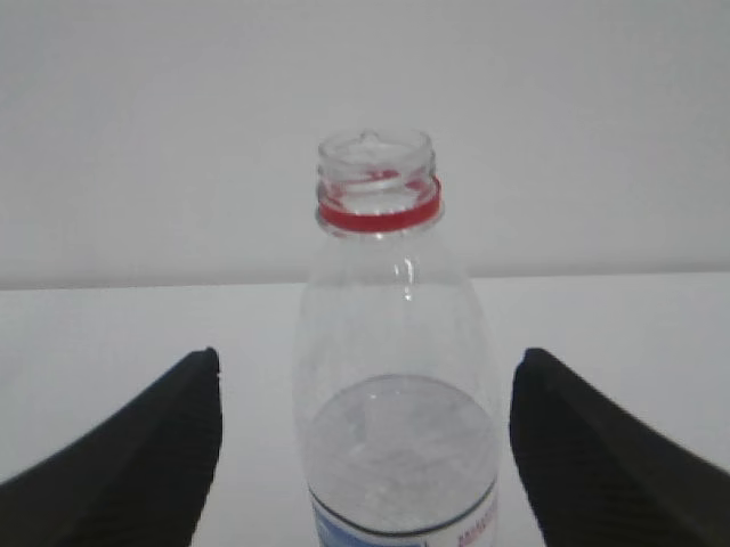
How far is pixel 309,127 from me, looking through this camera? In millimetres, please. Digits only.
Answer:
455
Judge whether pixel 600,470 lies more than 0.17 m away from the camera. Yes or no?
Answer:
No.
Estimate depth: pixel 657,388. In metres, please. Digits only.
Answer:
0.355
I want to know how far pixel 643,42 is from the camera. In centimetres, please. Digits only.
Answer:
41.5
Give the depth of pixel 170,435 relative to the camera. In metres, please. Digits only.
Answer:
0.092
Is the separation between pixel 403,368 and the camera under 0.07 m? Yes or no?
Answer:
No.
